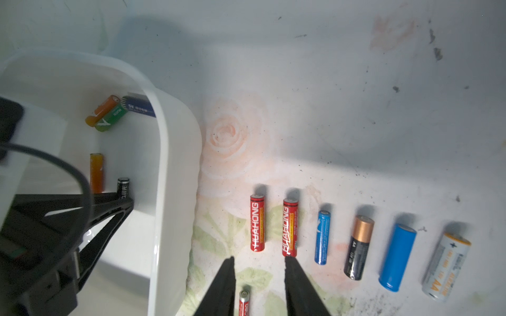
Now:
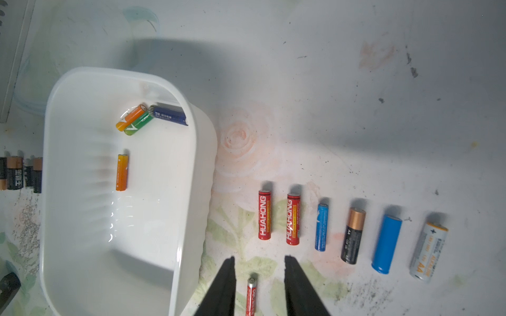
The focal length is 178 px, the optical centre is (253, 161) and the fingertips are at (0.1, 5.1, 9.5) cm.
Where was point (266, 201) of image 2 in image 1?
[258, 208]
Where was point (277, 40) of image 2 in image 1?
[271, 15]
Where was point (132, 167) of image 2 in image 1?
[106, 167]
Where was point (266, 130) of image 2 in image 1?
[258, 125]
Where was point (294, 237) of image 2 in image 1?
[291, 249]
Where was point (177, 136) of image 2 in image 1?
[154, 132]
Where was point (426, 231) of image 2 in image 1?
[444, 243]
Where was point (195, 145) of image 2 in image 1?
[167, 141]
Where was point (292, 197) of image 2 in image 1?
[289, 204]
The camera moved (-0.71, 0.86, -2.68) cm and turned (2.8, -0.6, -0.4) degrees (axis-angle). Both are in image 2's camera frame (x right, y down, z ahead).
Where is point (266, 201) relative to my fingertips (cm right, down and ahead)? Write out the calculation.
Match in image 1: (258, 208)
Lens distortion: small
Corrected for the turn = (258, 208) rotated by (-2.8, 0.6, 0.4) degrees = (260, 217)
Disparity in y = 217 − 201 = 16 px
Pixels from centre = 217 − 161 = 56 px
Depth = (focal length × move down − pixels from centre × move ahead) / disparity = (178 × 0.86 − 56 × (-2.68)) / 16 = (153.08 − (-150.08)) / 16 = 303.16 / 16 = 18.9 cm
Right of the camera ≈ 1.4 cm
Down from the camera ≈ 3.9 cm
From the fingertips = (right, down, depth) − fingertips = (1.4, 3.9, 18.9) − (0.1, 5.1, 9.5) = (1.3, -1.2, 9.4) cm
Between the fingers? no
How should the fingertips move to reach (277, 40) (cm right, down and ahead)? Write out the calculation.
Match in image 1: (271, 15)
Lens distortion: small
Corrected for the turn = (271, 15) rotated by (-2.8, 0.6, 0.4) degrees = (273, 29)
Disparity in y = 29 − 40 = -11 px
Pixels from centre = 29 − 161 = -132 px
Depth = (focal length × move down − pixels from centre × move ahead) / disparity = (178 × 0.86 − (-132) × (-2.68)) / (-11) = (153.08 − 353.76) / (-11) = -200.68 / (-11) = 18.2 cm
Right of the camera ≈ 2.5 cm
Down from the camera ≈ -11.6 cm
From the fingertips = (right, down, depth) − fingertips = (2.5, -11.6, 18.2) − (0.1, 5.1, 9.5) = (2.4, -16.7, 8.7) cm
Between the fingers? no
